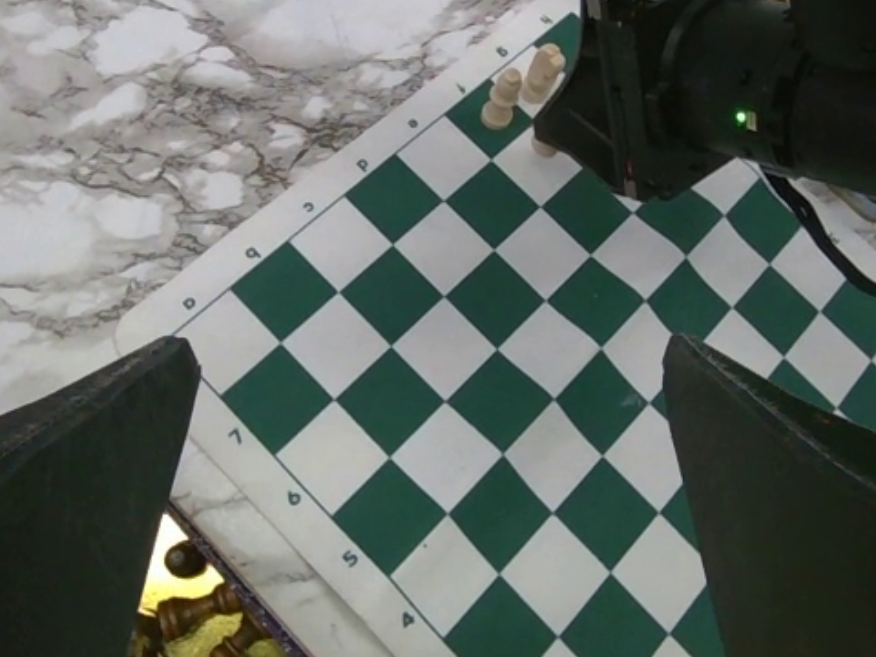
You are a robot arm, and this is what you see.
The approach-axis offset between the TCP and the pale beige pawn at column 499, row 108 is 26 cm.
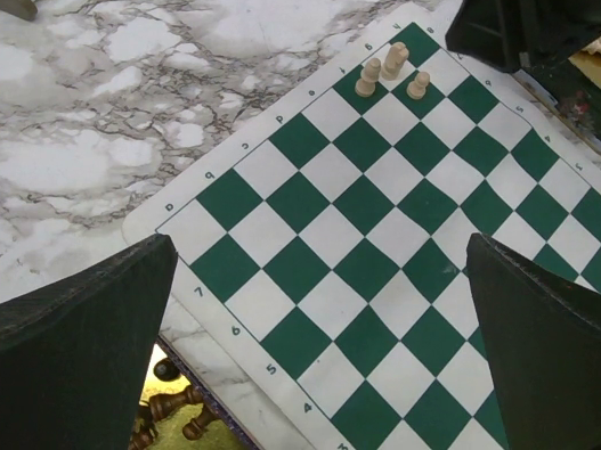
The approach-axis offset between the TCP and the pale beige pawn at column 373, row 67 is 25 cm.
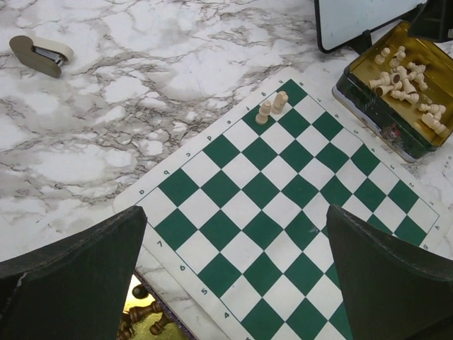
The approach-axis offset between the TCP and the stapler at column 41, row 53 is 29 cm.
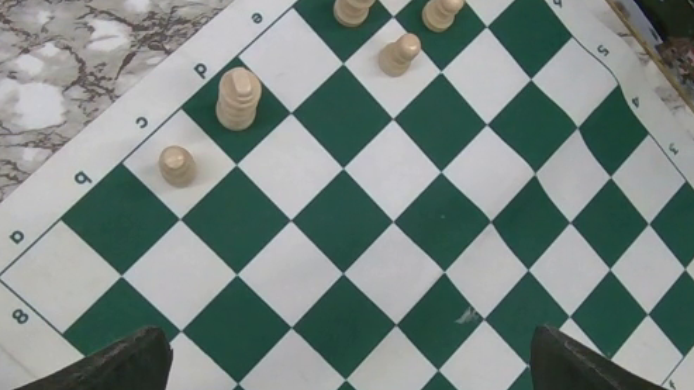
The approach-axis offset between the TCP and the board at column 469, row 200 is 15 cm.
